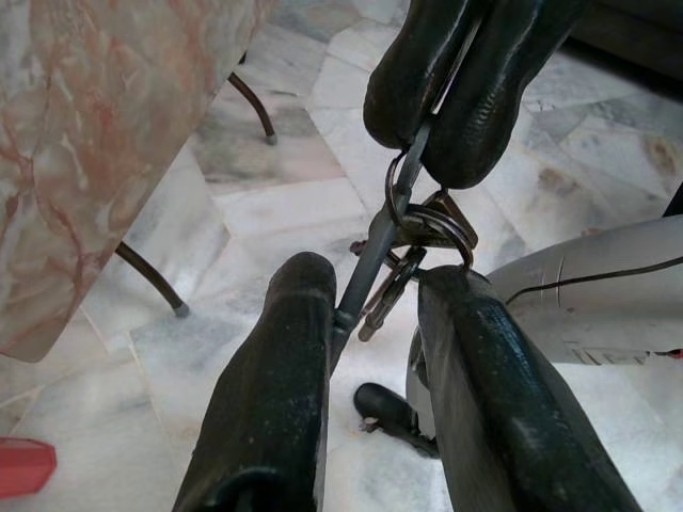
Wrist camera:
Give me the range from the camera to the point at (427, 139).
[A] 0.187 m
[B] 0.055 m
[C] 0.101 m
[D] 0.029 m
[C] 0.101 m
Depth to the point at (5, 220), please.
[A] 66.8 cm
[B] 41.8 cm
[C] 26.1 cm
[B] 41.8 cm
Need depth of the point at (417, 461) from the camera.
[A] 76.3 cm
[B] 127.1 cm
[A] 76.3 cm
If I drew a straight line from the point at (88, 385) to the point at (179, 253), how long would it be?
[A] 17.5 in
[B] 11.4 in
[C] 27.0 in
[B] 11.4 in
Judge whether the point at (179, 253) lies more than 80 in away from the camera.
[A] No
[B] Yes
[A] No
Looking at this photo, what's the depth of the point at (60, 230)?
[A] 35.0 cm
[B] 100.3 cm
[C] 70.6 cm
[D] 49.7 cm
[D] 49.7 cm
